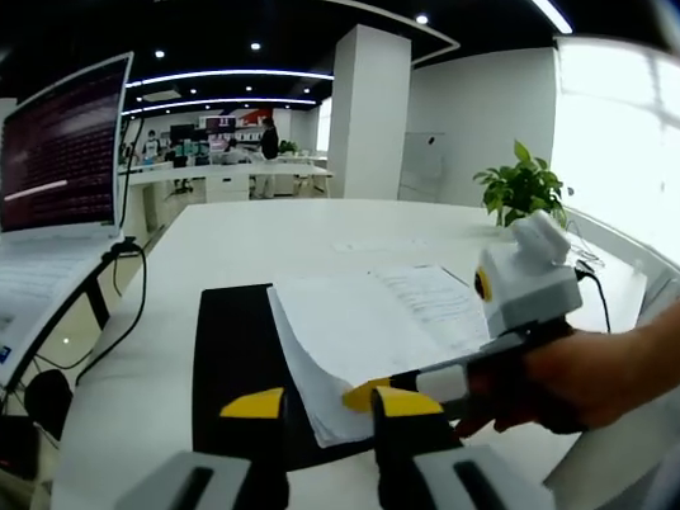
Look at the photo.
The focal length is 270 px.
* **the folder at pixel column 232, row 344 distance from the potted plant at pixel column 518, row 193:** 98.3 cm.
* **the page at pixel column 353, row 326 distance from the point at column 366, row 433:** 16.4 cm.
* **the point at column 343, row 173 distance from the point at column 362, row 336:** 278.3 cm.
